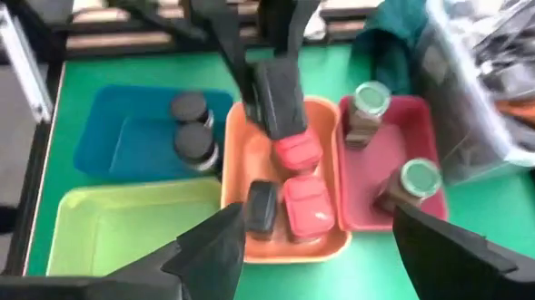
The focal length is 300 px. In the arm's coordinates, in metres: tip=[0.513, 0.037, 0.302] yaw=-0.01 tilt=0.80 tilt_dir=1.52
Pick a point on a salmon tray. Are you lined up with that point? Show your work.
Salmon tray: pixel (276, 249)
Where the gripper would land, going straight down: (292, 279)
Gap right in the picture: about -0.020 m
Gap up in the picture: about 0.029 m
Picture right, in the arm's axes = (cos(yaw), sin(yaw)) = (cos(-0.01), sin(-0.01)) = (1.000, -0.010)
Picture up, in the arm's axes = (-sin(yaw), cos(yaw)) = (0.010, 1.000)
Move = gap right * picture right + gap up * picture up = -0.020 * (1.000, -0.010) + 0.029 * (0.010, 1.000) = (-0.020, 0.029) m
Target = tip + move = (0.513, 0.037) + (-0.020, 0.029) = (0.493, 0.066) m
Length of the move = sqrt((-0.020)^2 + 0.029^2) = 0.035 m
Lined up (within 0.02 m)? 0.035 >= 0.02, so no
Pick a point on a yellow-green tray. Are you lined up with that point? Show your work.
Yellow-green tray: pixel (119, 226)
Where the gripper would land, going straight down: (292, 279)
Gap right in the picture: about -0.231 m
Gap up in the picture: about 0.064 m
Picture right, in the arm's axes = (cos(yaw), sin(yaw)) = (cos(-0.01), sin(-0.01)) = (1.000, -0.010)
Picture up, in the arm's axes = (-sin(yaw), cos(yaw)) = (0.010, 1.000)
Move = gap right * picture right + gap up * picture up = -0.231 * (1.000, -0.010) + 0.064 * (0.010, 1.000) = (-0.230, 0.066) m
Target = tip + move = (0.513, 0.037) + (-0.230, 0.066) = (0.283, 0.103) m
Length of the move = sqrt((-0.230)^2 + 0.066^2) = 0.239 m
Lined up (within 0.02 m)? 0.239 >= 0.02, so no
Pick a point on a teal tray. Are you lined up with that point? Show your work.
Teal tray: pixel (119, 136)
Where the gripper would land, going straight down: (292, 279)
Gap right in the picture: about -0.261 m
Gap up in the picture: about 0.198 m
Picture right, in the arm's axes = (cos(yaw), sin(yaw)) = (cos(-0.01), sin(-0.01)) = (1.000, -0.010)
Picture up, in the arm's axes = (-sin(yaw), cos(yaw)) = (0.010, 1.000)
Move = gap right * picture right + gap up * picture up = -0.261 * (1.000, -0.010) + 0.198 * (0.010, 1.000) = (-0.259, 0.201) m
Target = tip + move = (0.513, 0.037) + (-0.259, 0.201) = (0.254, 0.238) m
Length of the move = sqrt((-0.259)^2 + 0.201^2) = 0.328 m
Lined up (within 0.02 m)? 0.328 >= 0.02, so no
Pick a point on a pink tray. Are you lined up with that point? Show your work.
Pink tray: pixel (358, 213)
Where the gripper would land, going straight down: (292, 279)
Gap right in the picture: about 0.092 m
Gap up in the picture: about 0.087 m
Picture right, in the arm's axes = (cos(yaw), sin(yaw)) = (cos(-0.01), sin(-0.01)) = (1.000, -0.010)
Picture up, in the arm's axes = (-sin(yaw), cos(yaw)) = (0.010, 1.000)
Move = gap right * picture right + gap up * picture up = 0.092 * (1.000, -0.010) + 0.087 * (0.010, 1.000) = (0.093, 0.086) m
Target = tip + move = (0.513, 0.037) + (0.093, 0.086) = (0.606, 0.123) m
Length of the move = sqrt(0.093^2 + 0.086^2) = 0.127 m
Lined up (within 0.02 m)? 0.127 >= 0.02, so no
